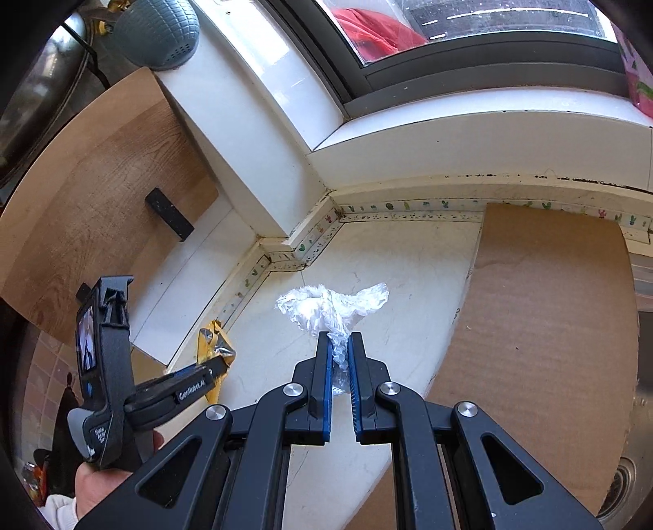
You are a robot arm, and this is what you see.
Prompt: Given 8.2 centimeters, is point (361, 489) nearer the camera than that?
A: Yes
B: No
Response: B

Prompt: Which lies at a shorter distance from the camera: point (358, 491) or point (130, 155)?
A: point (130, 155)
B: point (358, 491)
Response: B

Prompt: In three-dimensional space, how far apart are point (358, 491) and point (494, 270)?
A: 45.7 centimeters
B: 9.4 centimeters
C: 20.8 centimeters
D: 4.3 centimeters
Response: C

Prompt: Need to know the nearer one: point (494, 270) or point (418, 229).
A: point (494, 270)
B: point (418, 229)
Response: A

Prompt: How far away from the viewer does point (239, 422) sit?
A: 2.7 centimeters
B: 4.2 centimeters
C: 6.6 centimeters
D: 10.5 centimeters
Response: C

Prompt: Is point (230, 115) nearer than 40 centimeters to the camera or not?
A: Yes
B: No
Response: A

